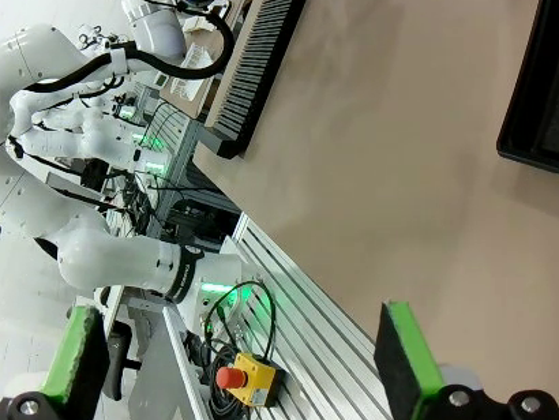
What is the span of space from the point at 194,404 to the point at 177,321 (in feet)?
1.034

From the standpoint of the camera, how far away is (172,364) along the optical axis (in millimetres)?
1125

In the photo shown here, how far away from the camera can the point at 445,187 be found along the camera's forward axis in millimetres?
421

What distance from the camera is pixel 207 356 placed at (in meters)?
1.046

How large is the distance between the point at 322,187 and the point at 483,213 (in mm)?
265

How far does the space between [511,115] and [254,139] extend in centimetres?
57.1

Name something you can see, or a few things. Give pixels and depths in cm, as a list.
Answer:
- black rectangular tray (528, 56): 32.8 cm

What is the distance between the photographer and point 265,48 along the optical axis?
34.37 inches

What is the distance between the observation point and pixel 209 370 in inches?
40.76

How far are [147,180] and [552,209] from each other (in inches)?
76.53

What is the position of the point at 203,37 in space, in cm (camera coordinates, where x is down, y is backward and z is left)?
(-80.5, -217.2, 34.5)

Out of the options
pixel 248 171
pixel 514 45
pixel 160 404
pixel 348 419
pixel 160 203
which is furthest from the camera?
pixel 160 203

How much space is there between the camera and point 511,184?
35.3 centimetres

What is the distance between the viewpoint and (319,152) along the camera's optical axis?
25.25 inches

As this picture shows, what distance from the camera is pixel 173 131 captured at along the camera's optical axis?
2.247 m

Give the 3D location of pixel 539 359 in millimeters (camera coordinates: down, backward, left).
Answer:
(101, -288, -176)

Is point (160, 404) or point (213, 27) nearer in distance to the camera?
point (160, 404)

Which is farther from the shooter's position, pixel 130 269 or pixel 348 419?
pixel 130 269
